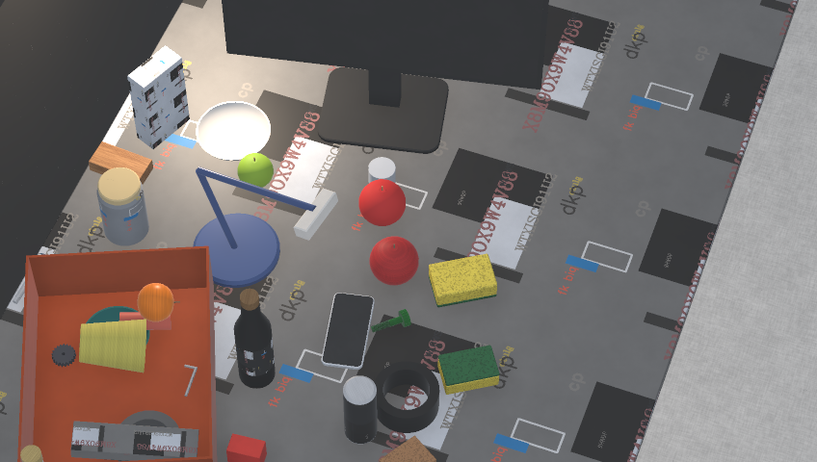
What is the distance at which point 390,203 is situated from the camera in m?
3.64

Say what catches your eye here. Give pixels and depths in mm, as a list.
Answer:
- sponge (462, 280): 3584 mm
- box (159, 97): 3698 mm

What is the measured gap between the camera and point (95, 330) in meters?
3.43

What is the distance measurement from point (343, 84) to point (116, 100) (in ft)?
2.30

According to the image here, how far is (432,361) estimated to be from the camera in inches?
139.15

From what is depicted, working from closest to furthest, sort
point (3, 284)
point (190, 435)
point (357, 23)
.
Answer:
1. point (190, 435)
2. point (357, 23)
3. point (3, 284)

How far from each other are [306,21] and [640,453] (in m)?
1.35

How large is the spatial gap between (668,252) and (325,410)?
2.171 ft

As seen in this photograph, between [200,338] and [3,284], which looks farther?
[3,284]

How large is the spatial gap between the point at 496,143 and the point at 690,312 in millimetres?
1065

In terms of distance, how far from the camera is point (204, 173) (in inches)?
137.78

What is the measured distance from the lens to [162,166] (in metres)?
3.76

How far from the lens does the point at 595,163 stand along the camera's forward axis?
3.77 meters

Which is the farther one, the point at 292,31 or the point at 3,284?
the point at 3,284

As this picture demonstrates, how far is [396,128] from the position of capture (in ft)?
12.47

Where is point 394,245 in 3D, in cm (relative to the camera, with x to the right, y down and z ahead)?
(-2.3, 2.5, 356.4)

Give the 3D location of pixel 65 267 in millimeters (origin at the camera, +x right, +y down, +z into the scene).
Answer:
(-570, 60, 3534)

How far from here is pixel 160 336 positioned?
11.668ft
